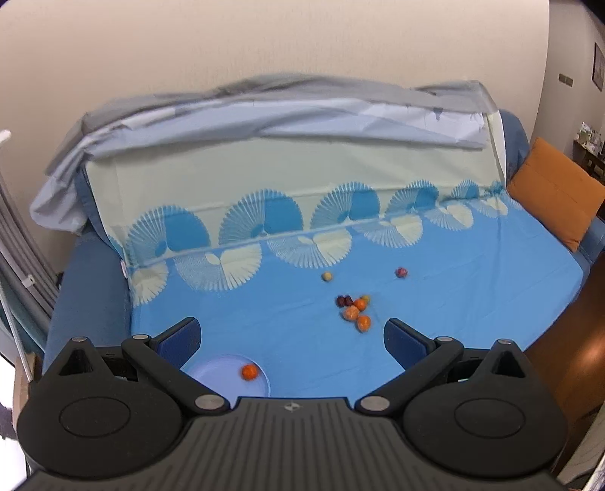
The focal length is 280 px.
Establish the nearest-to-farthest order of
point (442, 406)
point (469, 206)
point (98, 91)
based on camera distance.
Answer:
1. point (442, 406)
2. point (98, 91)
3. point (469, 206)

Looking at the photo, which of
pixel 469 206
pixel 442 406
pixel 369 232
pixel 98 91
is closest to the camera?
pixel 442 406

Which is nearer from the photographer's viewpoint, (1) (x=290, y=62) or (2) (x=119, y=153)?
(2) (x=119, y=153)

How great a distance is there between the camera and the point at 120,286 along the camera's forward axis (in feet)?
2.307

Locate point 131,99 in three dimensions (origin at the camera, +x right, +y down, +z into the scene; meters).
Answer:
(-0.479, -0.446, 0.629)

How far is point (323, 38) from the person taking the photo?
2.410 ft

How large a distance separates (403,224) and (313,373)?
657 mm

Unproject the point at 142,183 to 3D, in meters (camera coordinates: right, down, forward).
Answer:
(-0.431, -0.193, 0.697)

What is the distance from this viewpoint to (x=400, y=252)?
902 mm

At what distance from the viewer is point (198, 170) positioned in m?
0.739

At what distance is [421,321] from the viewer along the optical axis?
27.89 inches

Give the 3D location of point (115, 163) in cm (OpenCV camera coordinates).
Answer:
(-50.1, -24.7, 64.2)

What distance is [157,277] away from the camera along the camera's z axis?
811 millimetres

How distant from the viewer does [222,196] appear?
2.640 feet

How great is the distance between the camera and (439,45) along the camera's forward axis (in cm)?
82.0

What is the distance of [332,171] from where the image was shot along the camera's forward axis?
2.882ft

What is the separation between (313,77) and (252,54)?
211 millimetres

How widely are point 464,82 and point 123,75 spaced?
4.468 ft

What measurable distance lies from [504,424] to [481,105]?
4.526 ft

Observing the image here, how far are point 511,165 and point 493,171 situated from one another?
0.603ft

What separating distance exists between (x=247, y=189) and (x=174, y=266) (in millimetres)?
334

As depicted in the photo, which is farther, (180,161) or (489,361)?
(180,161)
